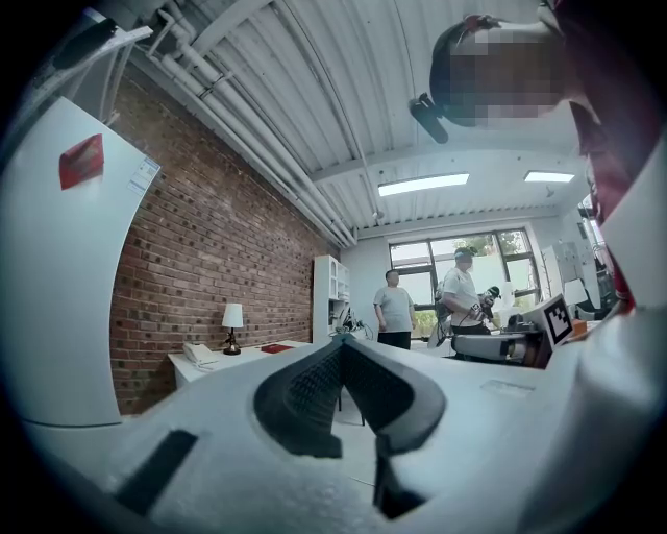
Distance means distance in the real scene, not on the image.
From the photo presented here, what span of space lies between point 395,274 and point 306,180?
1.821 m

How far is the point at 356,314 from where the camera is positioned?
10.344 ft

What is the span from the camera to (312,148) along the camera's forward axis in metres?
1.639

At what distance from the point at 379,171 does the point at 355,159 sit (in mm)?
411

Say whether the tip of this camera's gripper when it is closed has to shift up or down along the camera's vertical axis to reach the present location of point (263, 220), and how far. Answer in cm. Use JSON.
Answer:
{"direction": "up", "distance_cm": 54.6}

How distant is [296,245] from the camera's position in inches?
84.42

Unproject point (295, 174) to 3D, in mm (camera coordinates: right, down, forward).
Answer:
(-523, -1190, 1865)

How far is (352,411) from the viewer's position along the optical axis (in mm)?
1284

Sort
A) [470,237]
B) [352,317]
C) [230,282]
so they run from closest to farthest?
[230,282] → [352,317] → [470,237]

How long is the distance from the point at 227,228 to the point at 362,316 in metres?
2.774

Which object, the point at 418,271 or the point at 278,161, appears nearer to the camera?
the point at 278,161

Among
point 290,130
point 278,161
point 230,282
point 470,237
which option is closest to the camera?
point 230,282

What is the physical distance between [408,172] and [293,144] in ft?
5.277

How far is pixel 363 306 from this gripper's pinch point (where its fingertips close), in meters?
3.202

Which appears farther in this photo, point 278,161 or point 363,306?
point 363,306

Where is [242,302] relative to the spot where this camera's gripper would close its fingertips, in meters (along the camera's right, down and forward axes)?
(-0.840, 0.284, 1.159)

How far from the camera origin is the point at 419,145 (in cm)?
150.6

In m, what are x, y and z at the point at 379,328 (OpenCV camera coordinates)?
(0.653, 0.922, 2.175)

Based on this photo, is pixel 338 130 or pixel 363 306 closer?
pixel 338 130

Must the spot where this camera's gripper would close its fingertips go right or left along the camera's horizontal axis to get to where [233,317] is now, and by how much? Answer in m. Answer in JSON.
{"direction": "left", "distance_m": 0.754}

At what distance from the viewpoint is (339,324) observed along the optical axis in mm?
2377

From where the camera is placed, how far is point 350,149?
5.511 feet

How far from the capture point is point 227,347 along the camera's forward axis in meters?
1.033

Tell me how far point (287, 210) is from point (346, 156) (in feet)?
3.442

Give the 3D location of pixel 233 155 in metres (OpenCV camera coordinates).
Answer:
(-1.015, -1.098, 1.227)

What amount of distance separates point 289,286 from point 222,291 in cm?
87.4

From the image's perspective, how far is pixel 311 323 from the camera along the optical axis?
2246mm
